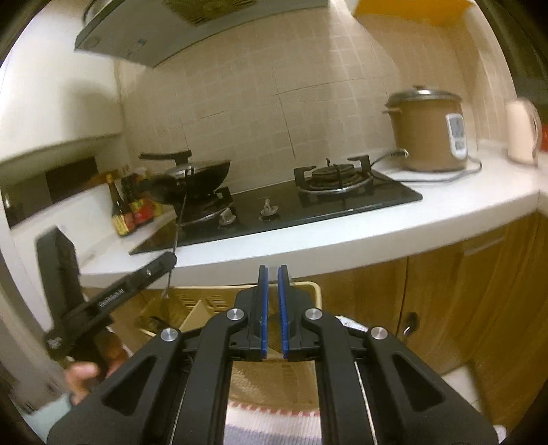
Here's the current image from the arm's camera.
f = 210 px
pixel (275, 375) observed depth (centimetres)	12.6
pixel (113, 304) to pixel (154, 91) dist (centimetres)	106.2
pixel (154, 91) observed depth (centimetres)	76.0
